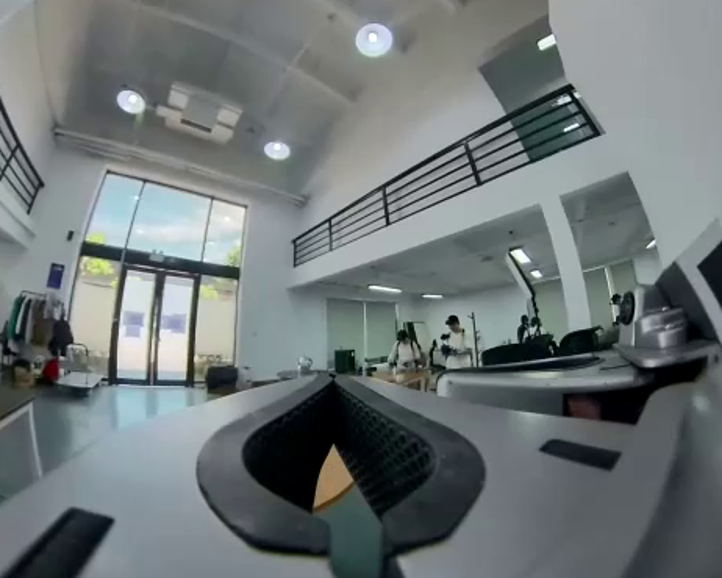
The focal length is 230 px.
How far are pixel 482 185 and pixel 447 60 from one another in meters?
2.42

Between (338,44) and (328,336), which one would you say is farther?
(328,336)

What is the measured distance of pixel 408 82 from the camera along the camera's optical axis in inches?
126.95

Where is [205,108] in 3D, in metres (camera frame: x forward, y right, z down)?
(2.720, -2.523, -2.973)

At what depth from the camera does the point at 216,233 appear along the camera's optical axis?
176.59 inches

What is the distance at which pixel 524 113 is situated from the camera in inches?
84.77

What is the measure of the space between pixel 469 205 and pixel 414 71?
9.383 ft

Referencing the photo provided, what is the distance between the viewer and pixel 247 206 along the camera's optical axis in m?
4.93

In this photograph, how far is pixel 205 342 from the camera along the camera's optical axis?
4.13 meters

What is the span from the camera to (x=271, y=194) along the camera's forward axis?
17.237ft

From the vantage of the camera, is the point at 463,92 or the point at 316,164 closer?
the point at 463,92

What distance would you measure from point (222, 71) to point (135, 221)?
11.009ft

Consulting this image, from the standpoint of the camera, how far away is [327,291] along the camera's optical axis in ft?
20.27

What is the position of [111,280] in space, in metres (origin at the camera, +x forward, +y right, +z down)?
(2.945, -4.502, -0.021)

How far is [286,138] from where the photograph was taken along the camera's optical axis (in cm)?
455.4

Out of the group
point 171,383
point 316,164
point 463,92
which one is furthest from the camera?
point 316,164

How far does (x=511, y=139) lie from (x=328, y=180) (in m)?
3.56

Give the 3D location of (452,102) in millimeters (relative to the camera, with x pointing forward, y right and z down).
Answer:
(2758, 1418, -2657)

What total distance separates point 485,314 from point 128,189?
9357 millimetres

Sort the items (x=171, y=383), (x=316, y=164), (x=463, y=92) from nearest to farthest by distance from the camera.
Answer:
(x=463, y=92) → (x=171, y=383) → (x=316, y=164)

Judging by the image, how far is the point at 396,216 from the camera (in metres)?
3.56

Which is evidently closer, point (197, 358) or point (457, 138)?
point (457, 138)

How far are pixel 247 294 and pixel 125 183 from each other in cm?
355.5
